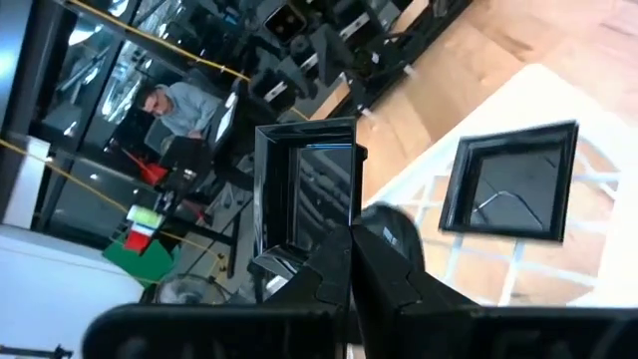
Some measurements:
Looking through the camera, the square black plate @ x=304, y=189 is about 0.136 m away.
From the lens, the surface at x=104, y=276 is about 3.852 m away.
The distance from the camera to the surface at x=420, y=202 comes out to 0.240 m.
